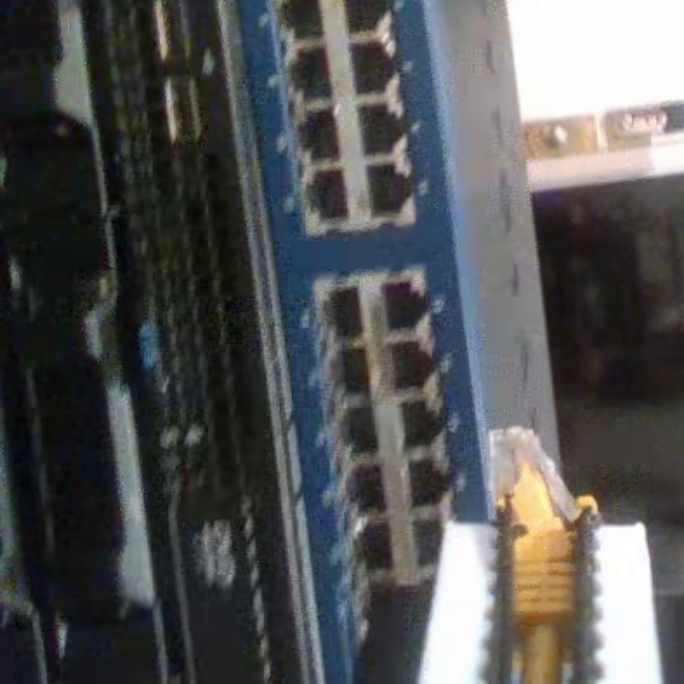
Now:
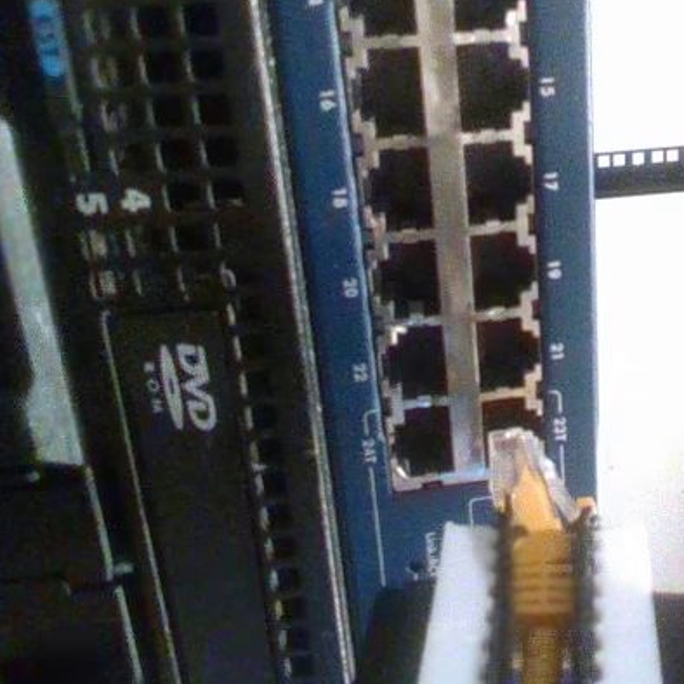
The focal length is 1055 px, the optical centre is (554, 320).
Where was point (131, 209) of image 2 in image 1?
[189, 444]
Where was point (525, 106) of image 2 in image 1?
[431, 372]
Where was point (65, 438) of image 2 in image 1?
[143, 585]
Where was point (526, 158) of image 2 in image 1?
[435, 405]
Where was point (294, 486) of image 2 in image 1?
[282, 626]
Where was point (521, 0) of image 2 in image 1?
[423, 310]
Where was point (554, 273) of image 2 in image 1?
[459, 480]
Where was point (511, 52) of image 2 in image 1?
[420, 340]
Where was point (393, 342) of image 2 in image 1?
[356, 531]
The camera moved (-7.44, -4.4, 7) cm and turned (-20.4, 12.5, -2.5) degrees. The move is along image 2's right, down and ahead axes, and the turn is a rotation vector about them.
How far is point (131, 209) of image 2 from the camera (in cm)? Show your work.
In image 1: (189, 444)
Lens distortion: small
Corrected for the turn = (189, 444) rotated by (20.4, -12.5, 2.5) degrees = (-108, 30)
Parallax in x = -108 − 131 = -239 px
Pixels from centre = -108 − 554 = -662 px
Depth = (focal length × move right − pixels from centre × move ahead) ÷ parallax = (1055 × (-7.44) − (-662) × 7) ÷ (-239) = (-7849.2 − (-4634)) ÷ (-239) = -3215.2 ÷ (-239) = 13.5 cm
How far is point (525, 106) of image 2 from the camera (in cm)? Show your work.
In image 1: (431, 372)
Lens distortion: small
Corrected for the turn = (431, 372) rotated by (20.4, -12.5, 2.5) degrees = (179, -35)
Parallax in x = 179 − 525 = -346 px
Pixels from centre = 179 − 554 = -375 px
Depth = (focal length × move right − pixels from centre × move ahead) ÷ parallax = (1055 × (-7.44) − (-375) × 7) ÷ (-346) = (-7849.2 − (-2625)) ÷ (-346) = -5224.2 ÷ (-346) = 15.1 cm
